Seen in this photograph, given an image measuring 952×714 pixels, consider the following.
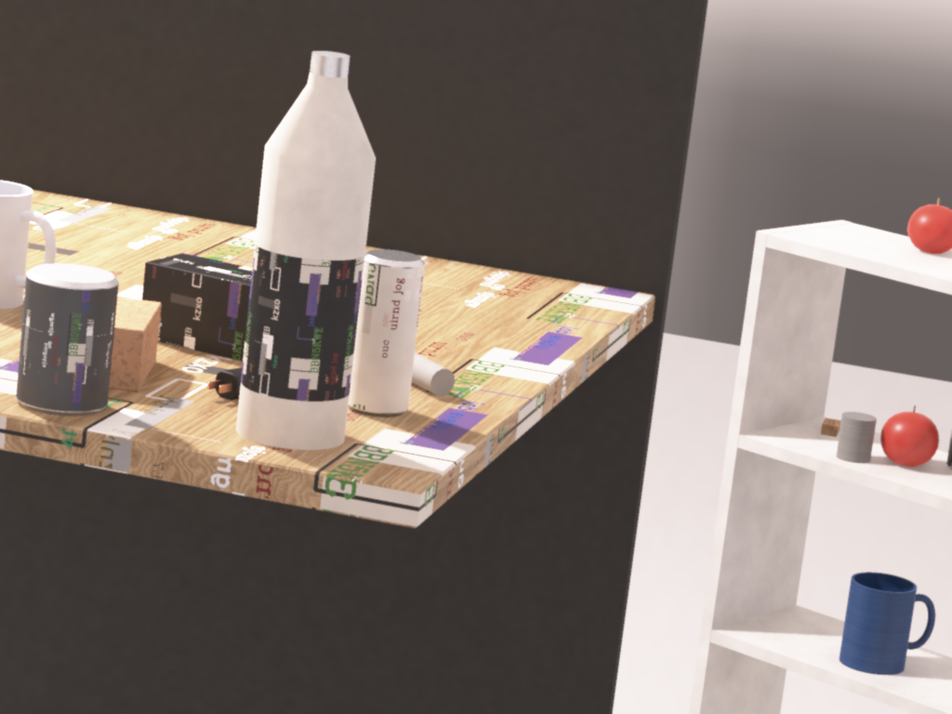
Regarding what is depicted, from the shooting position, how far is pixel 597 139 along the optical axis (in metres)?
3.21

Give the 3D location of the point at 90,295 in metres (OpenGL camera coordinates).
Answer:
(-0.306, 0.049, -2.463)

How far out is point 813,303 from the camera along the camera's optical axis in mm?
4082

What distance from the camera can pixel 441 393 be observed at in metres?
2.69

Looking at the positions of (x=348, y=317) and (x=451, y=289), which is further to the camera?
(x=451, y=289)

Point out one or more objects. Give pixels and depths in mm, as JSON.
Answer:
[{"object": "bottle", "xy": [308, 268], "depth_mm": 2434}, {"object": "mug", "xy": [18, 241], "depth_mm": 2815}]

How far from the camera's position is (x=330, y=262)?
7.996 feet

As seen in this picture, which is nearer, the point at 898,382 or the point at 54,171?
the point at 54,171

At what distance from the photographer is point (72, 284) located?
2.46 m

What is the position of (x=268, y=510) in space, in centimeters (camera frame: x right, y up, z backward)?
(-22.7, -16.8, -338.8)

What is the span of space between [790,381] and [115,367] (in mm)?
1662

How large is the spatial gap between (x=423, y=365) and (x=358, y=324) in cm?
12.6

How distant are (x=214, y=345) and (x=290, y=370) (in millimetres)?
303

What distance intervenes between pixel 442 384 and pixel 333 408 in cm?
23.2

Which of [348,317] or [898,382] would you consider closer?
[348,317]

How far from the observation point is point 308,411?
246.3 cm

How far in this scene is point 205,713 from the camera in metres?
3.45

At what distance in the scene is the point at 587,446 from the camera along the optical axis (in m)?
3.28
